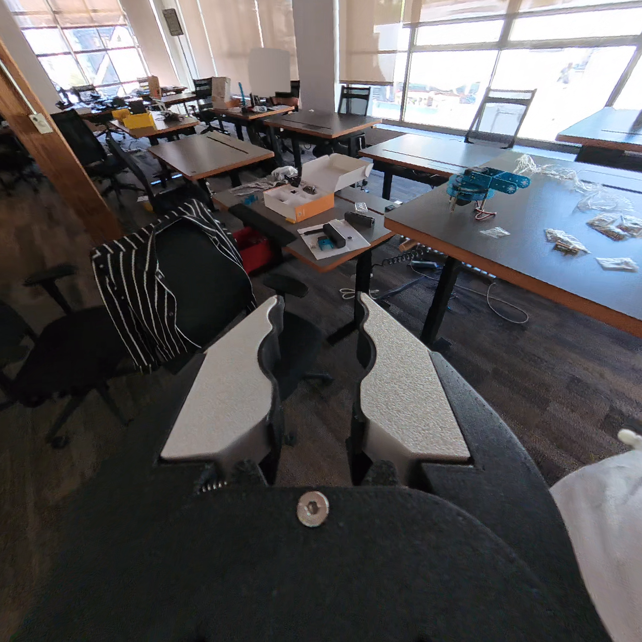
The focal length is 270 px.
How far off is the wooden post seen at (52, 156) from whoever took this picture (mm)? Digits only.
2313
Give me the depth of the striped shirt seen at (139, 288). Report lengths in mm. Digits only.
961
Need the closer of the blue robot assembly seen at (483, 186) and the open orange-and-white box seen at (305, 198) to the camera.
blue robot assembly
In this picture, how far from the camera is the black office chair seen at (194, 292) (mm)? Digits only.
1068
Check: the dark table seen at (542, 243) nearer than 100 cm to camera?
yep
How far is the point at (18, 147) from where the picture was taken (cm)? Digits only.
422.5
